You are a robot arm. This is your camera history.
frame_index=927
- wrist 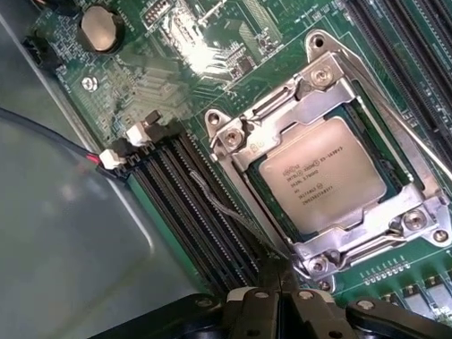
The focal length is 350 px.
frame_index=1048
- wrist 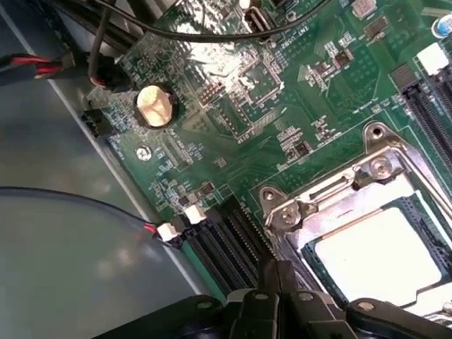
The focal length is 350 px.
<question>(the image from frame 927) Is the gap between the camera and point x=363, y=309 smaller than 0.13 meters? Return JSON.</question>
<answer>{"estimate": true}</answer>
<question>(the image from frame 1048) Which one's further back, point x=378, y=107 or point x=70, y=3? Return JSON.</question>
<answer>{"estimate": "point x=70, y=3"}</answer>
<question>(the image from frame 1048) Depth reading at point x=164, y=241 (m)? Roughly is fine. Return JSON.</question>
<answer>{"estimate_m": 0.18}</answer>
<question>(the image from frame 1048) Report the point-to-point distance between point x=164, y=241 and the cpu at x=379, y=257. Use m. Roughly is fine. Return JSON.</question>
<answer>{"estimate_m": 0.10}</answer>
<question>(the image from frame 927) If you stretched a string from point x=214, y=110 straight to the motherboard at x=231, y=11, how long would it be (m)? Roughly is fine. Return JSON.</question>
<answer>{"estimate_m": 0.04}</answer>
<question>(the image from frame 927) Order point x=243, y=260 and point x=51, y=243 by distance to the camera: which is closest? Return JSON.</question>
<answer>{"estimate": "point x=51, y=243"}</answer>
